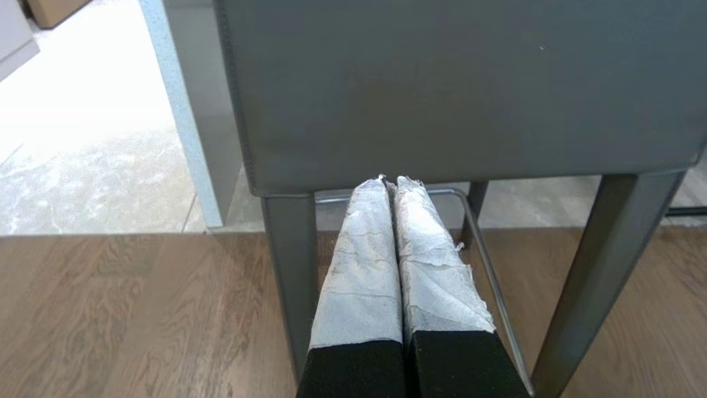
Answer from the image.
far object the spot at column 352, row 166 vs the spot at column 71, row 327 - the spot at column 71, row 327
the spot at column 275, row 262 depth - 15.6 in
the spot at column 666, row 354 distance from viewpoint - 33.2 in
the spot at column 51, row 16 depth (from camera) - 84.8 in
depth order the spot at column 261, row 105 vs the spot at column 558, row 366 - farther - the spot at column 558, row 366
the spot at column 51, row 16–the spot at column 261, row 105 distance - 97.9 in
the spot at column 275, row 262 to the spot at column 666, row 354 dist - 33.6 in
